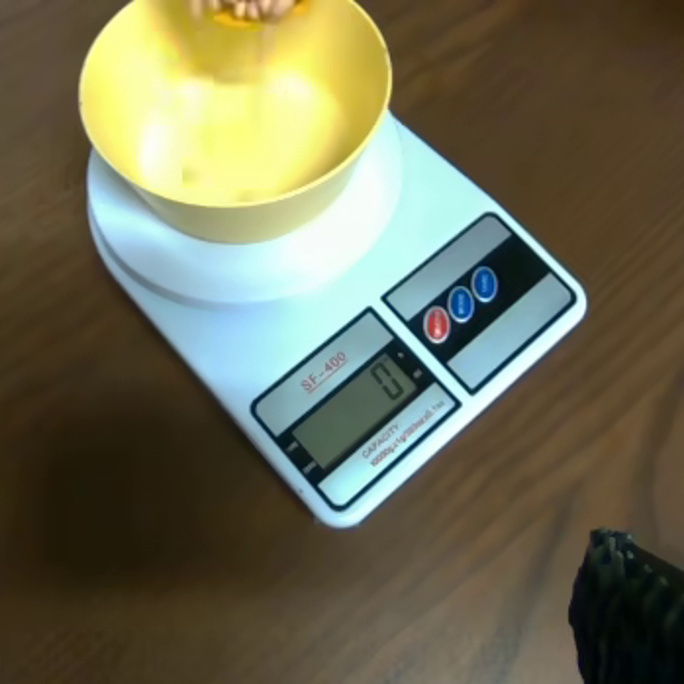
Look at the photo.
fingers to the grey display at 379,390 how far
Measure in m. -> 0.170 meters.
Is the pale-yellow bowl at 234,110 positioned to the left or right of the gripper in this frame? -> Left.
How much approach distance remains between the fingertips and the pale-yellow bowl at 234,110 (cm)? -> 23.6 centimeters.
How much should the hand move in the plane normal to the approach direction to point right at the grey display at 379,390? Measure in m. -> Right: 0.040 meters and down: 0.055 meters.
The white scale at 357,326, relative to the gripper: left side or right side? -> Right.
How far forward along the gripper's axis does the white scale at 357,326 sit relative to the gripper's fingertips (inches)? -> 6.9 inches.
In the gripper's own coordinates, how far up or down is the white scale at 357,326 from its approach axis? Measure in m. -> Down: 0.035 meters.
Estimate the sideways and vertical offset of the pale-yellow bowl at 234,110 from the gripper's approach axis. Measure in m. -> Left: 0.021 meters and up: 0.044 meters.
